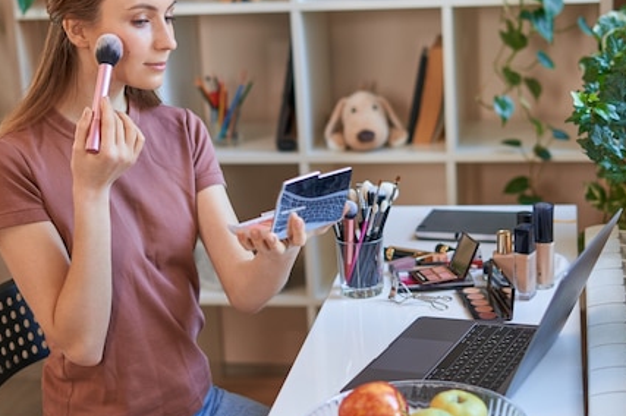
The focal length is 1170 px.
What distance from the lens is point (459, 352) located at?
5.40 feet

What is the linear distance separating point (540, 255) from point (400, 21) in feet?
4.86

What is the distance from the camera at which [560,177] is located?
10.7 ft

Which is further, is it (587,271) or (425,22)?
(425,22)

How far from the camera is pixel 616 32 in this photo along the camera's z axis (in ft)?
7.07

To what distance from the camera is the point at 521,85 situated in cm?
320

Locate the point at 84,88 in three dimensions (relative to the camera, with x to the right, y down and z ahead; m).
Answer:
(-0.37, -0.19, 1.88)

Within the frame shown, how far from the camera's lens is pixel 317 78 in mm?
3129

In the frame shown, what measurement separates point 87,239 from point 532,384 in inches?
25.9

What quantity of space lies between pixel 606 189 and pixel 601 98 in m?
1.09

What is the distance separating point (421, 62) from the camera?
122 inches

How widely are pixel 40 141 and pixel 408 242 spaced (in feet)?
2.41

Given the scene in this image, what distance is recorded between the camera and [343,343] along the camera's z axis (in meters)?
1.72

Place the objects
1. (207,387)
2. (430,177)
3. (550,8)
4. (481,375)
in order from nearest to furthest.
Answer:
(481,375) → (207,387) → (550,8) → (430,177)

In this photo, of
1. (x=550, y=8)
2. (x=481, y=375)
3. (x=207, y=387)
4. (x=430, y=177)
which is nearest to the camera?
(x=481, y=375)

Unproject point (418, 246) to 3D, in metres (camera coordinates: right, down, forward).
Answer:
(0.20, 0.07, 2.17)

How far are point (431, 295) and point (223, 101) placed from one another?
142cm

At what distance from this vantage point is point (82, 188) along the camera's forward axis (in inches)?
65.6

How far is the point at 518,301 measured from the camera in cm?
187

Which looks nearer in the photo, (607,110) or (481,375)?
(481,375)

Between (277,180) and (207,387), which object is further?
(277,180)

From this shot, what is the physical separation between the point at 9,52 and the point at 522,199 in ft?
5.04

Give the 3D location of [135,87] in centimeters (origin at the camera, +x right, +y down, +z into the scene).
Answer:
(-28, -19, 187)
